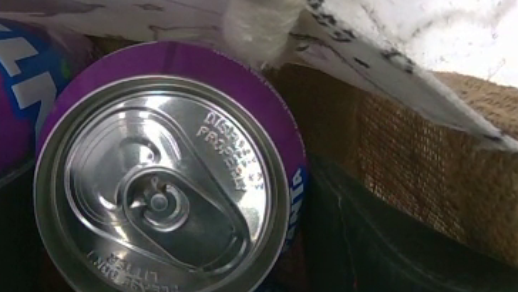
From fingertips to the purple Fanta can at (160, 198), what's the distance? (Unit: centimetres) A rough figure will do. 4 centimetres
